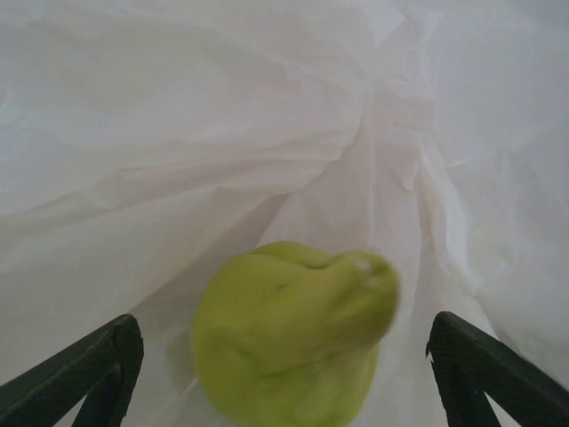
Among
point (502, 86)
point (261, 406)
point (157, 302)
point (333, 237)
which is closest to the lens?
point (261, 406)

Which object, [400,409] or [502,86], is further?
[502,86]

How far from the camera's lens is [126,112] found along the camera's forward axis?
0.18 meters

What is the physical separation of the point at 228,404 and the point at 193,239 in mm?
74

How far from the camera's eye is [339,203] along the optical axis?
0.21m

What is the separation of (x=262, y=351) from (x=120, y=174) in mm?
104

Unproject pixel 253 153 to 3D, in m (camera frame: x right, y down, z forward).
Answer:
(-0.016, -0.034, 0.202)

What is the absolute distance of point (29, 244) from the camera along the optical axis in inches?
5.31

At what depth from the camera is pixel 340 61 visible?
243 mm

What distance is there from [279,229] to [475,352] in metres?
0.13

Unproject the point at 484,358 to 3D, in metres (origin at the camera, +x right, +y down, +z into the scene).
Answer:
(0.041, 0.029, 0.069)

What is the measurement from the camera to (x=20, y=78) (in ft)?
0.52

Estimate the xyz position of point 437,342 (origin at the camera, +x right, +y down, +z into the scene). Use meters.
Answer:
(0.039, 0.033, 0.086)

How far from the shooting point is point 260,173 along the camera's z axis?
19.9cm

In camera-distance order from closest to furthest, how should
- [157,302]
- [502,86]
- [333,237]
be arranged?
1. [157,302]
2. [333,237]
3. [502,86]

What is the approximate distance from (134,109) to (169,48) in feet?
0.17

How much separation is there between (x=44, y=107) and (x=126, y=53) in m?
0.06

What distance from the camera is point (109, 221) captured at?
0.15 metres

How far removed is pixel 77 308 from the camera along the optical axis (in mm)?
134

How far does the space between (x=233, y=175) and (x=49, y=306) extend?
10.3 cm

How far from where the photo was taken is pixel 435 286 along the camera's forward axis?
0.764ft

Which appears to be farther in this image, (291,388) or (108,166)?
(108,166)

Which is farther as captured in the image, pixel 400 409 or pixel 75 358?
pixel 400 409
